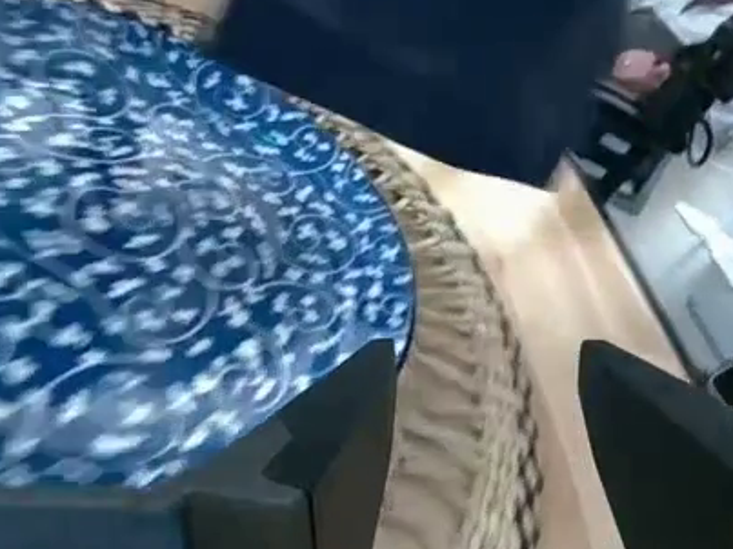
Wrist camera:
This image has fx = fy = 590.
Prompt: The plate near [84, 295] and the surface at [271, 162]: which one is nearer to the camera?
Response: plate near [84, 295]

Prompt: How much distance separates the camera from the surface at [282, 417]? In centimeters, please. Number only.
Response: 7.4

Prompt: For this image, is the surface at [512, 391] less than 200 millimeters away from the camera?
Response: No

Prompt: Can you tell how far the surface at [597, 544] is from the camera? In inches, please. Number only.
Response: 9.1

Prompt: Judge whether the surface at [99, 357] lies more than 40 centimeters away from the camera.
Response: No

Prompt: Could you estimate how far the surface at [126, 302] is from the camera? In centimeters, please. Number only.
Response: 18.5

